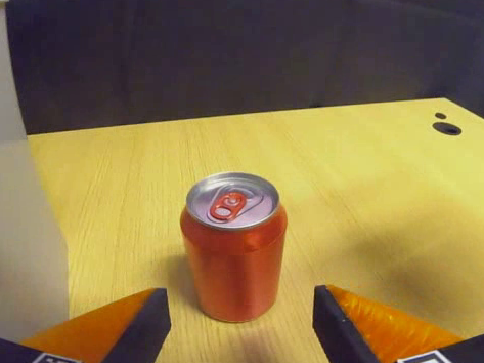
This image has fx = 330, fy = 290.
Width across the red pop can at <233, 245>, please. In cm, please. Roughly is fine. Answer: 6 cm
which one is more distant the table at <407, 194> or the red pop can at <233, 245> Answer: The table, by depth.
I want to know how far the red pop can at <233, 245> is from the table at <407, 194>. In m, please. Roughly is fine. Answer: The distance is about 0.28 m.
